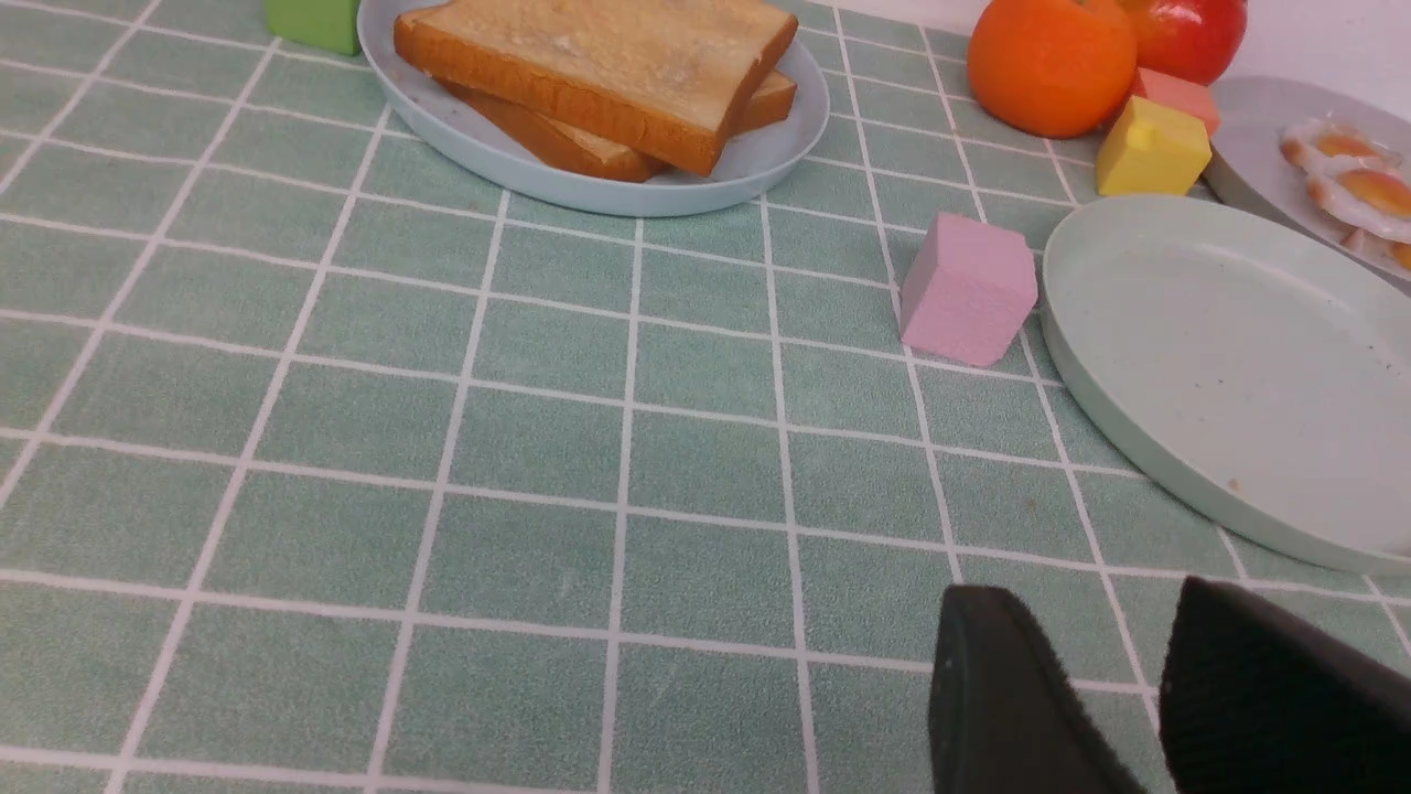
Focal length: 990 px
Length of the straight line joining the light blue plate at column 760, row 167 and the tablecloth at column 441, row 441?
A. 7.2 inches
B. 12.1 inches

A. 7.2 inches

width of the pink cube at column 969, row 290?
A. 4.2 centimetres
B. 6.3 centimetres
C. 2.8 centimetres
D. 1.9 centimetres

A. 4.2 centimetres

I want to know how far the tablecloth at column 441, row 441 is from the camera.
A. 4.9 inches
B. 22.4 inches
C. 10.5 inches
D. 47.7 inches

C. 10.5 inches

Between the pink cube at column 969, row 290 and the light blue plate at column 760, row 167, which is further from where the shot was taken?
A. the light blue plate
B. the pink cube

A. the light blue plate

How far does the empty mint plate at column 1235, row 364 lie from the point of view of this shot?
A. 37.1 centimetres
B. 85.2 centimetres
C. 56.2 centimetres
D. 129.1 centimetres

A. 37.1 centimetres

